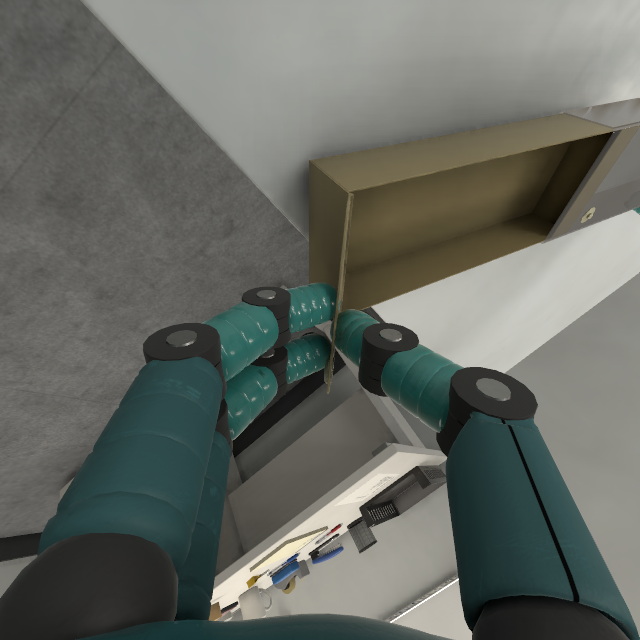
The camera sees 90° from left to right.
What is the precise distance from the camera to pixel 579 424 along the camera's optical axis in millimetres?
1141

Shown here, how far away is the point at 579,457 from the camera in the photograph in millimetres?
1109

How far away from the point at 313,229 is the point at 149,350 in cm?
9.8

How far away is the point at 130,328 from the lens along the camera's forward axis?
103.9 cm

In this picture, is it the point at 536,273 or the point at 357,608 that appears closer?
the point at 536,273

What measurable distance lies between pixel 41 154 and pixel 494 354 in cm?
94.2

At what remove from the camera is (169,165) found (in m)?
0.775

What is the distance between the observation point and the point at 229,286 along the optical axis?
1.110 metres

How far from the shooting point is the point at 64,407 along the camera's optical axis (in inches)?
44.72

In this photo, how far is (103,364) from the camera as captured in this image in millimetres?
1087

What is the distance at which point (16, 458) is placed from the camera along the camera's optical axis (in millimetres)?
1196

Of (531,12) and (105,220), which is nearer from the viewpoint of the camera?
(531,12)

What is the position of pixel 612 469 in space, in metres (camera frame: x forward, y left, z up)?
(1.058, -0.976, -0.499)

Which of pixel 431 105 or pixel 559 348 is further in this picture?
pixel 559 348

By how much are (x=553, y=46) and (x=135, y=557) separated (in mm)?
237

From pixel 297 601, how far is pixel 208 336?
71.28 inches

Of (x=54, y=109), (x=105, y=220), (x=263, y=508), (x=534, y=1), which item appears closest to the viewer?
(x=534, y=1)

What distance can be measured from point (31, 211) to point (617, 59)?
97.8 centimetres

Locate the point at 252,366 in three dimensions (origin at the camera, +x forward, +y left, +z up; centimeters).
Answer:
(10.8, 2.3, -1.6)

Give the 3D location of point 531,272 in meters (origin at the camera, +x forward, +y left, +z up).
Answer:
(0.327, -0.218, 0.049)

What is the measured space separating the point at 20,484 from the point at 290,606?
1255mm

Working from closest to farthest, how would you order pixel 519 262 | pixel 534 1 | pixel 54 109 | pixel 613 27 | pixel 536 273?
pixel 534 1
pixel 613 27
pixel 519 262
pixel 536 273
pixel 54 109

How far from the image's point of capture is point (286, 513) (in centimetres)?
138.5
